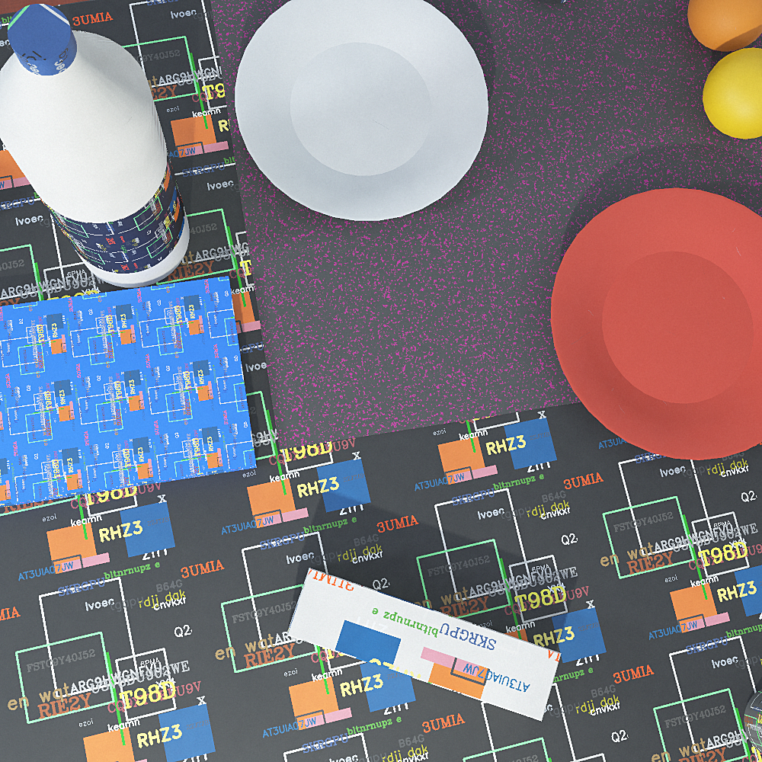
From the lens, the plate near [361, 105] is about 32.8 inches away.
Seen from the camera, the box near [424, 644] lies at a depth of 28.7 inches.
The image puts the bottle near [92, 147] at a depth of 21.9 inches.
The Euclidean distance from the plate near [361, 105] to the bottle near [92, 147] measures 12.9 inches.
The distance between the camera and pixel [28, 187] comes out to 31.6 inches.
Relative to the camera, pixel [110, 579] sits at a depth of 29.8 inches.
